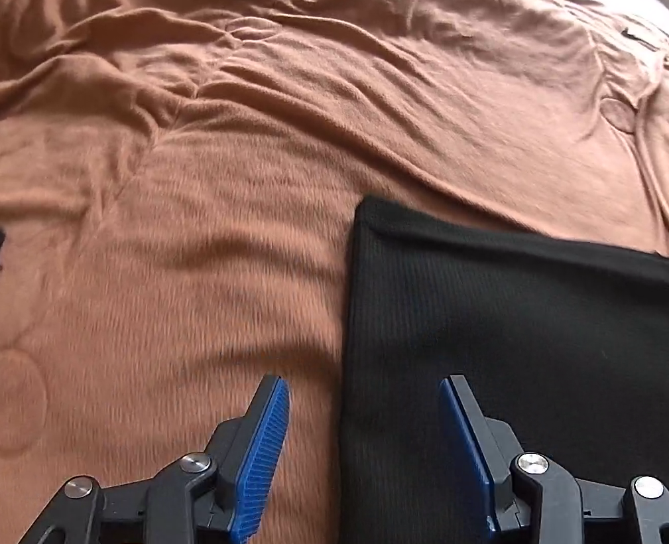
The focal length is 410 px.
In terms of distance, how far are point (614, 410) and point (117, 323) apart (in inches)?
9.35

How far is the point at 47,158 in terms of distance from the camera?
22.0cm

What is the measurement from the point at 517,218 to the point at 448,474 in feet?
0.501

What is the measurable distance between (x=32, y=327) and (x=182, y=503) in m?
0.156

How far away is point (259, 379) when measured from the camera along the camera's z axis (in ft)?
0.529

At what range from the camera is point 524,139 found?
280 mm

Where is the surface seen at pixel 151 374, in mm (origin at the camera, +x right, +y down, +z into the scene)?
(-78, 43, 158)

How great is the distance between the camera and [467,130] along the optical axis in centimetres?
27.4

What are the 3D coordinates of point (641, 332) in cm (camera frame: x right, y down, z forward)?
(17.0, 3.3, 18.0)

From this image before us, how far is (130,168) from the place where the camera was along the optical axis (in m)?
0.220

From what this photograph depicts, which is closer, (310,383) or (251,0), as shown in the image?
(310,383)

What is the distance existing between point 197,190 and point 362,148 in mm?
99

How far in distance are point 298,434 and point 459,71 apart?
325 mm

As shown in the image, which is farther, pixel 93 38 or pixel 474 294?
pixel 93 38

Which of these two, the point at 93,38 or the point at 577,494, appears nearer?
the point at 577,494

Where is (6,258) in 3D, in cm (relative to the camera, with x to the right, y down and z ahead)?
(-18.5, -0.9, 17.7)

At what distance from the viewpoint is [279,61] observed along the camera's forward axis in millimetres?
297

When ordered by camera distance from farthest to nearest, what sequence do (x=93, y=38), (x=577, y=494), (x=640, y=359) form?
(x=93, y=38)
(x=640, y=359)
(x=577, y=494)

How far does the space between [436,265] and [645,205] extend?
222 millimetres

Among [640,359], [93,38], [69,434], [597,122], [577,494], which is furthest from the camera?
[597,122]

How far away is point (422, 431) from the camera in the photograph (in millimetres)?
149

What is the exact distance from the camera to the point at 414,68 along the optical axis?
1.024ft

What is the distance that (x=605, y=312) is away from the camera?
0.186m
